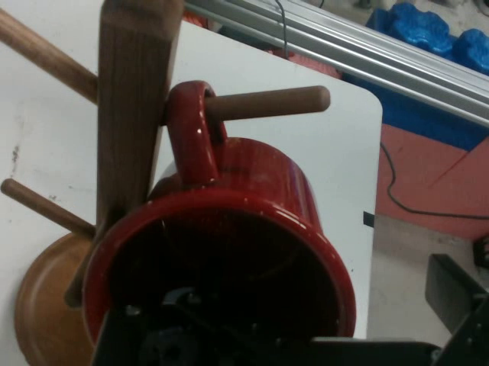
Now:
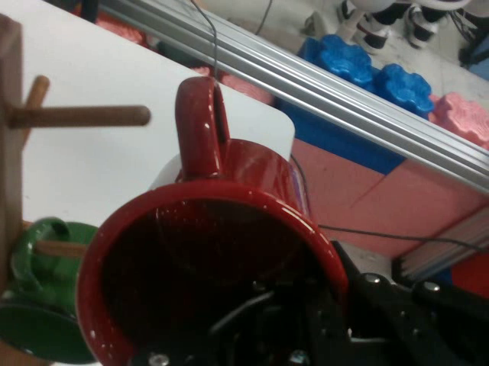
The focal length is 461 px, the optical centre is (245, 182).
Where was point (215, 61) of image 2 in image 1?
[285, 41]
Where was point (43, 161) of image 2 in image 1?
hidden
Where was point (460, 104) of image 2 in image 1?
out of view
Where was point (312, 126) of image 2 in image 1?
[389, 103]
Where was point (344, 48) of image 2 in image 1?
[418, 16]
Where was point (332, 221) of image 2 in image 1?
[408, 204]
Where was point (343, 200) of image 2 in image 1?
[420, 181]
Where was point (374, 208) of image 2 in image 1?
[455, 188]
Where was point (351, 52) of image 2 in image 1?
[427, 20]
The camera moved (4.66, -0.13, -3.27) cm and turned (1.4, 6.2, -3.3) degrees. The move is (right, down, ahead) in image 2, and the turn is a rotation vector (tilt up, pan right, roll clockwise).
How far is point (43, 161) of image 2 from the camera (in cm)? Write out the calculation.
In image 1: hidden, so can't triangulate
Estimated depth ≈ 50.8 cm
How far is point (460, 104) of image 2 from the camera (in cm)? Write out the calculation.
In image 1: out of view, so can't triangulate
Estimated depth ≈ 104.1 cm
